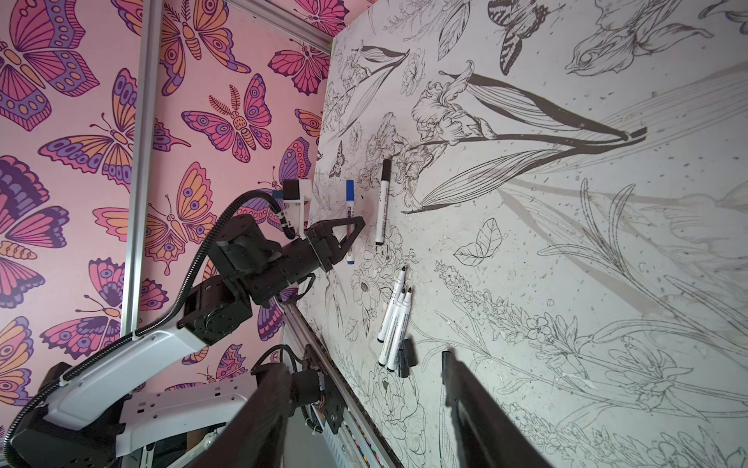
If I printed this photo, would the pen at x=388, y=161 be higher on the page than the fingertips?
yes
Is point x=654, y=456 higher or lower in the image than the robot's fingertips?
lower
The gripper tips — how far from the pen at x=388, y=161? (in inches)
~15.3 inches
